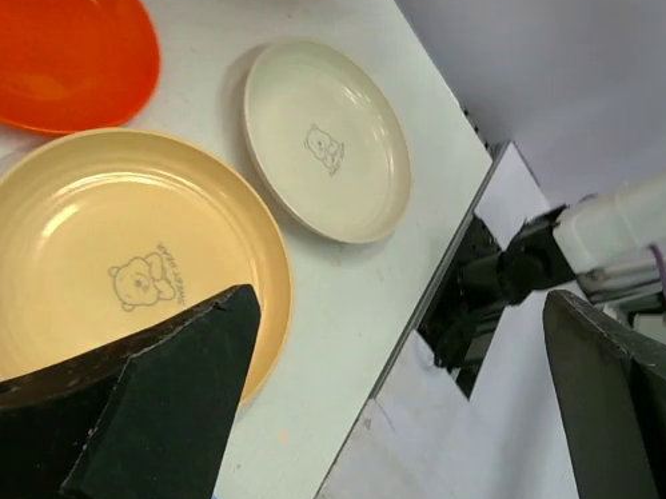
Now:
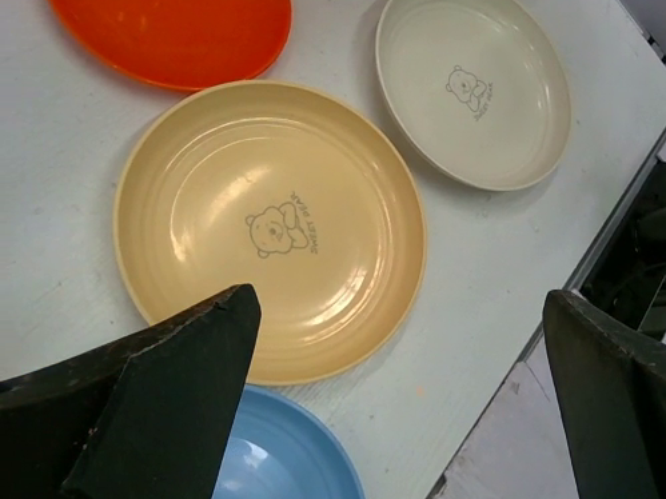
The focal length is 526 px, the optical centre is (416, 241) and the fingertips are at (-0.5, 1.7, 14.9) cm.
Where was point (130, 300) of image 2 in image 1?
out of view
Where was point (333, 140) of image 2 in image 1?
[200, 191]
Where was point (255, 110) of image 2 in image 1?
[122, 158]
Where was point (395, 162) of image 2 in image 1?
[262, 212]
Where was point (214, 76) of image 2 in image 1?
[76, 120]
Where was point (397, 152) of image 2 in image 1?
[263, 203]
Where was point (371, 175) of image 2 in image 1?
[238, 226]
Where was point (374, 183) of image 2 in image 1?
[240, 234]
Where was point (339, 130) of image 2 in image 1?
[206, 180]
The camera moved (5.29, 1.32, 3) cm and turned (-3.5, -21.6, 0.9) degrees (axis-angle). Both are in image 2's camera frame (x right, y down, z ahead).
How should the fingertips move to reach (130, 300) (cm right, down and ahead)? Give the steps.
Same point in image 1: out of view, so can't triangulate
Depth by eye ≈ 30.4 cm
Right of the camera ≈ -16.7 cm
Down from the camera ≈ 3.5 cm
From the fingertips = (right, down, depth) − fingertips = (-16.7, 3.5, 30.4) − (-0.5, 1.7, 14.9) = (-16.2, 1.8, 15.5) cm
Is that point where the fingertips would close? no
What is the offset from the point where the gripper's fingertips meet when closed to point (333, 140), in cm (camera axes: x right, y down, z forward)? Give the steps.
Same point in image 1: (200, 191)
Lens distortion: small
Without the rotation = (200, 191) rotated by (3.5, 21.6, -0.9) degrees = (408, 165)
Parallax in x = 408 − 333 = 75 px
Pixels from centre = 408 − 416 = -8 px
Depth = (focal length × move right − pixels from centre × move ahead) ÷ parallax = (526 × 5.29 − (-8) × 3) ÷ 75 = (2782.54 − (-24)) ÷ 75 = 2806.54 ÷ 75 = 37.4 cm
Right of the camera = (x − centre x) × depth ÷ focal length = (333 − 416) × 37.4 ÷ 526 = -5.9 cm
Down from the camera = (y − centre y) × depth ÷ focal length = (140 − 241) × 37.4 ÷ 526 = -7.2 cm
From the fingertips = (right, down, depth) − fingertips = (-5.9, -7.2, 37.4) − (-0.5, 1.7, 14.9) = (-5.4, -8.9, 22.5) cm
Is that point where the fingertips would close? no
